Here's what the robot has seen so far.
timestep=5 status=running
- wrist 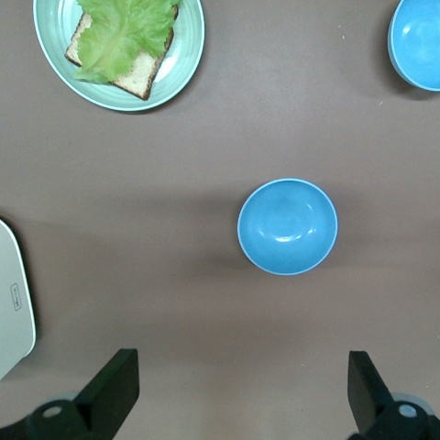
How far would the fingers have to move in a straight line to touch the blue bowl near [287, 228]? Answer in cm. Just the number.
36.4

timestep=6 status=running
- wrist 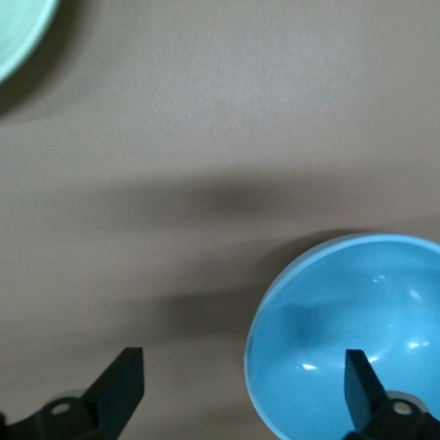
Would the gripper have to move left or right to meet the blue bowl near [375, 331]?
right

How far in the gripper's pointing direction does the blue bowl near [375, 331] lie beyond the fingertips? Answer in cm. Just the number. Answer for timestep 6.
6.5

